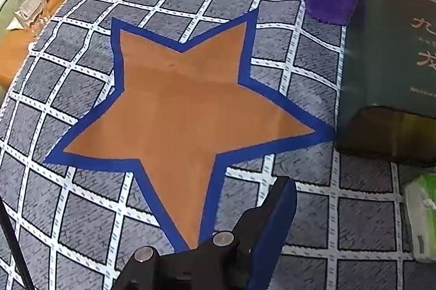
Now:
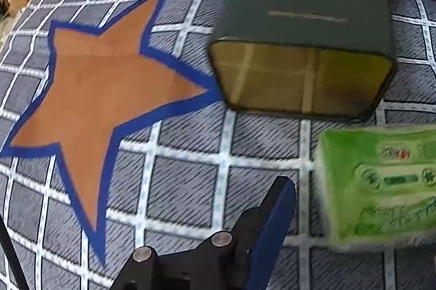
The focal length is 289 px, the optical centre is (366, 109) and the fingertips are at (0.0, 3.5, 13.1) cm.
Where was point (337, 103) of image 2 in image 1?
[421, 153]
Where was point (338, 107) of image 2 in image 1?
[420, 155]
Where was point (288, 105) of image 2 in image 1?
[385, 150]
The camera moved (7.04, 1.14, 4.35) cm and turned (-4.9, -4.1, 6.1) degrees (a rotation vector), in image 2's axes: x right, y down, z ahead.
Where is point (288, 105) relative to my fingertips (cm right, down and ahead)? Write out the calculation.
In image 1: (385, 150)
Lens distortion: small
Without the rotation = (385, 150) rotated by (4.9, 4.1, -6.1) degrees = (409, 122)
Shift in x = 409 - 288 = 121 px
Pixels from centre = 409 - 366 = 43 px
Depth = (focal length * move right - pixels from centre * move ahead) / shift = (289 * 7.04 - 43 * 4.35) / 121 = (2034.56 - 187.05) / 121 = 1847.51 / 121 = 15.3 cm
Right of the camera = (x - centre x) * depth / focal length = (288 - 366) * 15.3 / 289 = -4.1 cm
Down from the camera = (y - centre y) * depth / focal length = (105 - 109) * 15.3 / 289 = -0.2 cm
Offset = (right, down, depth) - fingertips = (-4.1, -0.2, 15.3) - (0.0, 3.5, 13.1) = (-4.1, -3.7, 2.2) cm
Between the fingers? no
